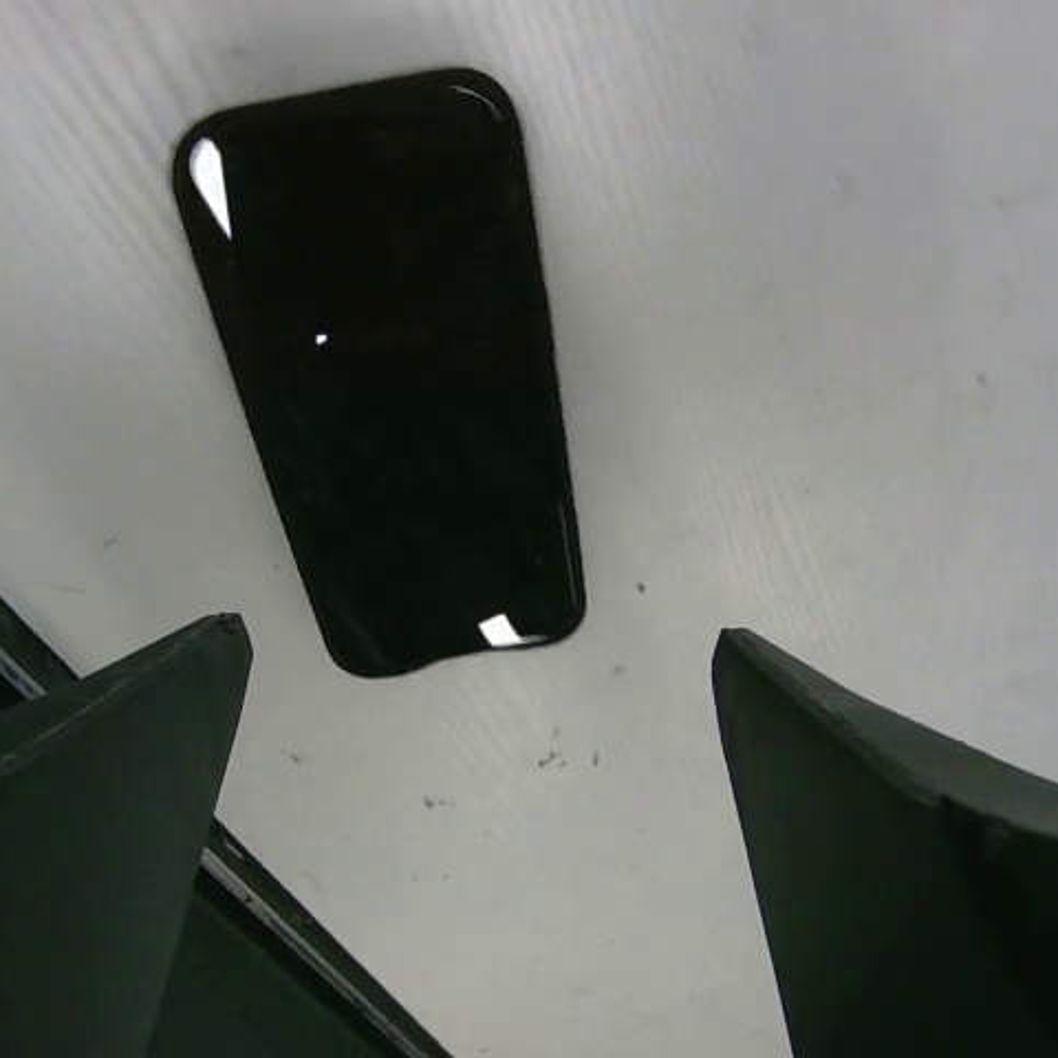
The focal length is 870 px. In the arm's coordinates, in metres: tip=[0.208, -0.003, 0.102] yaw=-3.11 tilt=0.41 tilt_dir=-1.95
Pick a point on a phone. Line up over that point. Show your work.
Phone: pixel (360, 219)
Spot straight below the gripper: (435, 449)
Gap right in the image ≈ -0.014 m
Gap up in the image ≈ 0.056 m
Image right, in the arm's axes = (cos(yaw), sin(yaw)) = (cos(-3.11), sin(-3.11)) = (-1.000, -0.032)
Image up, in the arm's axes = (-sin(yaw), cos(yaw)) = (0.032, -1.000)
Move = gap right * image right + gap up * image up = -0.014 * (-1.000, -0.032) + 0.056 * (0.032, -1.000) = (0.016, -0.056) m
Goal = tip + move = (0.208, -0.003) + (0.016, -0.056) = (0.224, -0.059) m
Distance to move = sqrt(0.016^2 + (-0.056)^2) = 0.058 m
Lined up to begin with (within 0.02 m)? 0.058 >= 0.02, so no
